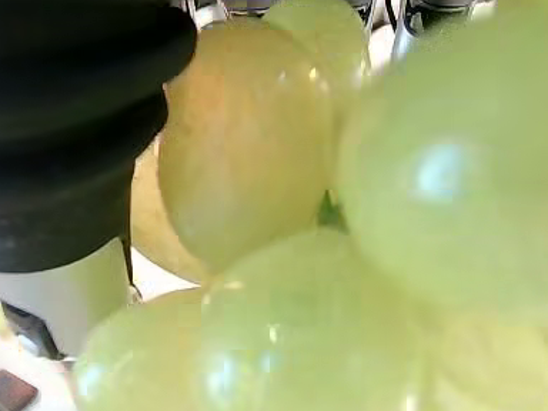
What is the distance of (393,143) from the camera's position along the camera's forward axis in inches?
2.67

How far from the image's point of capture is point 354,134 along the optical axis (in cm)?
7.2

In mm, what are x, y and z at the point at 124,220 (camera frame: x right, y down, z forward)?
(-24, 3, 73)

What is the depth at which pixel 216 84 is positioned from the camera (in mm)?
69

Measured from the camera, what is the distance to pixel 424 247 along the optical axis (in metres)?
0.07

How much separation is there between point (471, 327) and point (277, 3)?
6.3cm

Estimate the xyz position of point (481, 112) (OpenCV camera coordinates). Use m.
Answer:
(0.029, -0.013, 0.063)

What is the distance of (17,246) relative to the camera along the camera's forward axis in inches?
2.75

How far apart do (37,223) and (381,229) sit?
4.9cm

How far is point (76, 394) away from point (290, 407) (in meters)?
0.03

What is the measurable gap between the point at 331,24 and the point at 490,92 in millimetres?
30

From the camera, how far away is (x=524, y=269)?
0.06 m

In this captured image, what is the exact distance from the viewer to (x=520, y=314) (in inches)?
2.50

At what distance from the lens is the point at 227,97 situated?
6.9 cm

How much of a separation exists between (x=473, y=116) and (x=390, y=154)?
0.01 metres

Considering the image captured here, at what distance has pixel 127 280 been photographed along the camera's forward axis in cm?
8.1

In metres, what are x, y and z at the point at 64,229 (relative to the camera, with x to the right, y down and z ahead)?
(-0.029, 0.003, 0.065)

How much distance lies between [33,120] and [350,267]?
47mm
